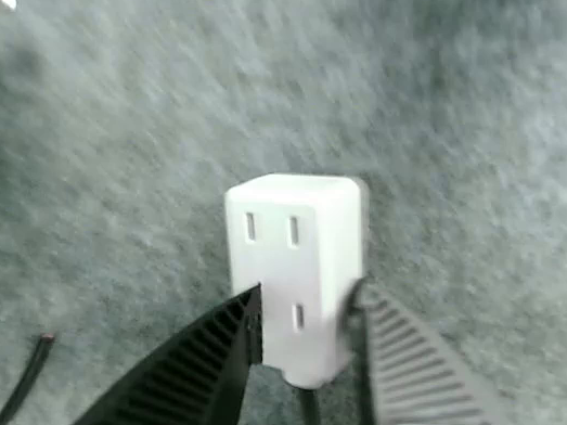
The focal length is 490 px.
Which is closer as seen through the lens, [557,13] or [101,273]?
[557,13]

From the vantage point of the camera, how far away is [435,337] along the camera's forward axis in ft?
0.328

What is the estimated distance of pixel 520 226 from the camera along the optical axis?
116mm

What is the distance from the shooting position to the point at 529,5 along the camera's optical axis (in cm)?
10.4

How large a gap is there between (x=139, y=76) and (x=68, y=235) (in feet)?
0.179

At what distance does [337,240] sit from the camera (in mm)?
114

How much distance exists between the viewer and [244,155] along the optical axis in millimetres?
131

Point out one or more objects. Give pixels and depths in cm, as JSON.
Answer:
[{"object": "outlet socket", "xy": [294, 247], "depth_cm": 11.5}, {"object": "grey mat", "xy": [487, 128], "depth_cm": 11.3}]

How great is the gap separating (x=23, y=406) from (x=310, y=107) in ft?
0.483

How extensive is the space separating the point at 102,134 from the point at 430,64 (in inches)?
3.53

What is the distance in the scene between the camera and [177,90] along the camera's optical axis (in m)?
0.131

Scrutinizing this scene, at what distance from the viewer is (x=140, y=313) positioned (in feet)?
0.500

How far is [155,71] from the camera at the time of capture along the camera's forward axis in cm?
13.1

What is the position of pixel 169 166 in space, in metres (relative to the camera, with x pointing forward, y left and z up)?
(0.137, 0.032, 0.013)

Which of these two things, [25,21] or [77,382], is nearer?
[25,21]

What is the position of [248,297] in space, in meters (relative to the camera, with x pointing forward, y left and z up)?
(0.123, 0.009, -0.021)

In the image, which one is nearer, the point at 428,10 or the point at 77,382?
the point at 428,10

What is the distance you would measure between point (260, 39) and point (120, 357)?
107 millimetres
